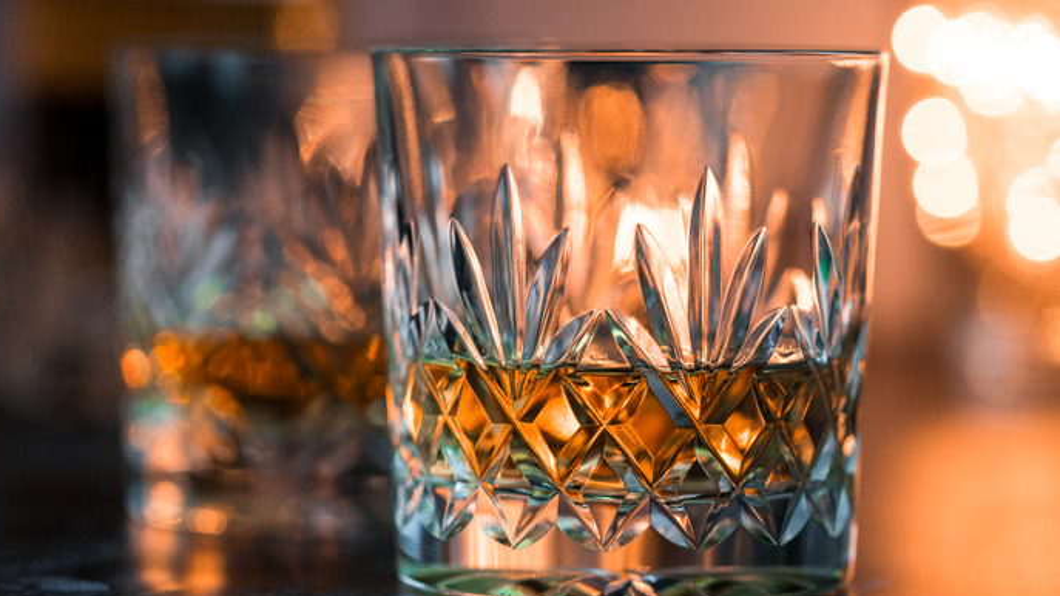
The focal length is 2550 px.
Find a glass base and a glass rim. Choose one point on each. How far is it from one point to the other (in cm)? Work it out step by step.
Glass base: at (625, 570), depth ≈ 41.5 cm
Glass rim: at (630, 56), depth ≈ 40.9 cm
Offset across the image ≈ 8.3 cm
Depth offset = 41.5 - 40.9 = 0.6 cm
Total distance = sqrt(offset across the image^2 + depth offset^2) = sqrt(8.3^2 + 0.6^2) = 8.3 cm
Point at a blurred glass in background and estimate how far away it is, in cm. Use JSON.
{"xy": [252, 287], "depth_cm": 51.8}
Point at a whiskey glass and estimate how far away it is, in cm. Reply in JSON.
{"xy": [625, 318], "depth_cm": 41.4}
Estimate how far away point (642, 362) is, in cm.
41.4
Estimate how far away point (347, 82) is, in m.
0.52
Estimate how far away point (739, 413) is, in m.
0.42
